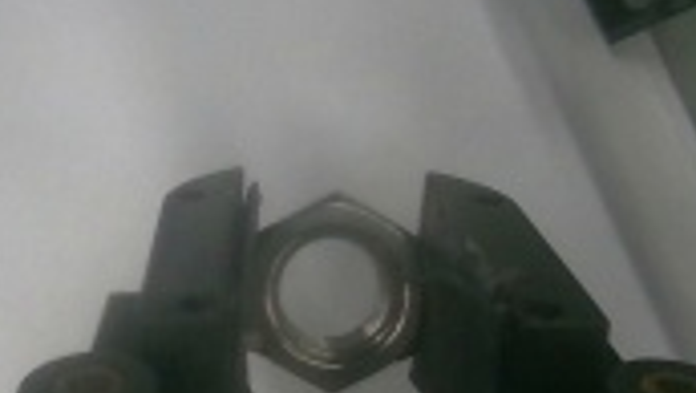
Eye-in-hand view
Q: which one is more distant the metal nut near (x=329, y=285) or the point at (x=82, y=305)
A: point at (x=82, y=305)
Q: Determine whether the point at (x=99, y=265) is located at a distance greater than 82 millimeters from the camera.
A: Yes.
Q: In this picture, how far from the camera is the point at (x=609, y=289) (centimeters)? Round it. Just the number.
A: 15
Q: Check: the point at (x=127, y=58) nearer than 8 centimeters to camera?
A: No.
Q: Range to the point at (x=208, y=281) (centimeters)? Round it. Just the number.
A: 8
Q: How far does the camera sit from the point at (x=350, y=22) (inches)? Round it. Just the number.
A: 6
